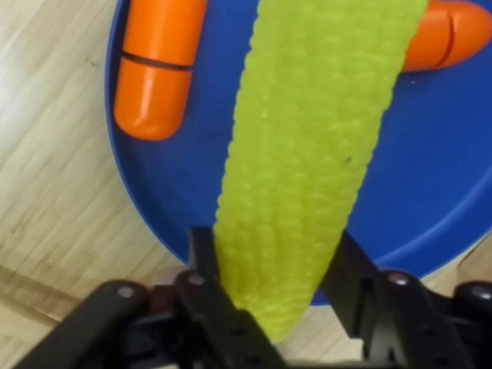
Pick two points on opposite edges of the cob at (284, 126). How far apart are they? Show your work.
True size: about 4.1 cm
Opposite edges: (234, 107), (370, 158)
Size in the image = sqrt((370 - 234)^2 + (158 - 107)^2) = 145 px
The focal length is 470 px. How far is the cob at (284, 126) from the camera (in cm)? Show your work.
Depth = focal length * true size / size in the image = 470 * 4.1 / 145 = 13.3 cm
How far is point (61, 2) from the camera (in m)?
0.216
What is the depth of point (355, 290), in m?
0.137
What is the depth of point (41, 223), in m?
0.255
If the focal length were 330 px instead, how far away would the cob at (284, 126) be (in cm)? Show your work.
Depth = focal length * true size / size in the image = 330 * 4.1 / 145 = 9.3 cm
